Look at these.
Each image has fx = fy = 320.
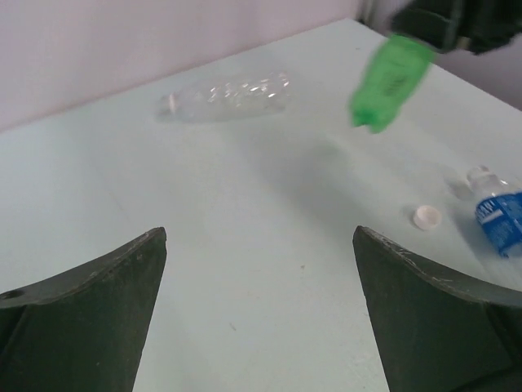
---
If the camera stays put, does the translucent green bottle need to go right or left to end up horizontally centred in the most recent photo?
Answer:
left
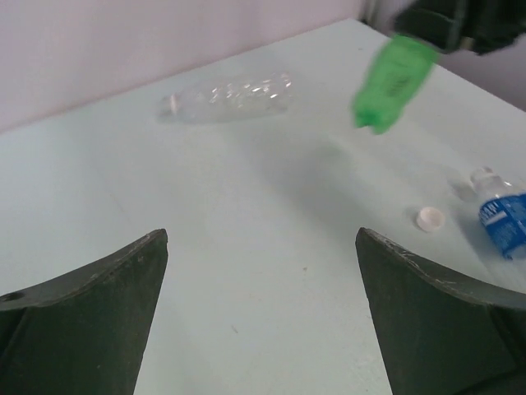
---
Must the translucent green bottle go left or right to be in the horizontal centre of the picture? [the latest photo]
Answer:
left
